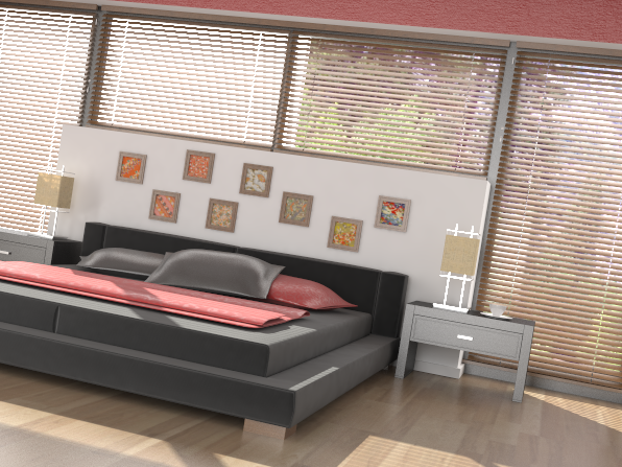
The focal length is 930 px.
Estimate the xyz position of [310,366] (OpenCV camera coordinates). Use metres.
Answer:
(0.00, 0.57, 3.97)

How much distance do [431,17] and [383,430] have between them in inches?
117

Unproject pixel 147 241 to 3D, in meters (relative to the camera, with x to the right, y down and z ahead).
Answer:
(-1.06, 0.05, 5.95)

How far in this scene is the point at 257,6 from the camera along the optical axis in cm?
610

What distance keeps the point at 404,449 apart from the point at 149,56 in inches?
156

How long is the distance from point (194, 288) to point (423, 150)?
1.85 metres

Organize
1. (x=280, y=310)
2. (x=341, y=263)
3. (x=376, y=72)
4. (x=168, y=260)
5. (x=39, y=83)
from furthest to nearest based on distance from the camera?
(x=39, y=83) → (x=376, y=72) → (x=341, y=263) → (x=168, y=260) → (x=280, y=310)

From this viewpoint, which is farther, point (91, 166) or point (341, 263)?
point (91, 166)

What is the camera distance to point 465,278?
5497 millimetres

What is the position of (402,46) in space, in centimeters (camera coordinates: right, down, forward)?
(59, -121, 605)

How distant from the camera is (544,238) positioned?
579cm

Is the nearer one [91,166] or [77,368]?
[77,368]

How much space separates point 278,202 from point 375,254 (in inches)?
28.0

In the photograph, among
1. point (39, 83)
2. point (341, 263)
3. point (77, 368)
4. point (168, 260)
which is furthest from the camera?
point (39, 83)

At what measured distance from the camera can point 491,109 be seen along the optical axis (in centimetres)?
595

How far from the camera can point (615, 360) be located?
18.6ft

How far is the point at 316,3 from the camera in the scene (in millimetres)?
6003

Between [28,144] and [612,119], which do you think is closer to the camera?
[612,119]

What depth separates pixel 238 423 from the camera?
138 inches

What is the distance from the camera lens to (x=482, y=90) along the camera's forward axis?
5.89 m

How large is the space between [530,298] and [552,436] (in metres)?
1.63

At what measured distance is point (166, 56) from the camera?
6442 mm

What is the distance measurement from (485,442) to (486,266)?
214 cm
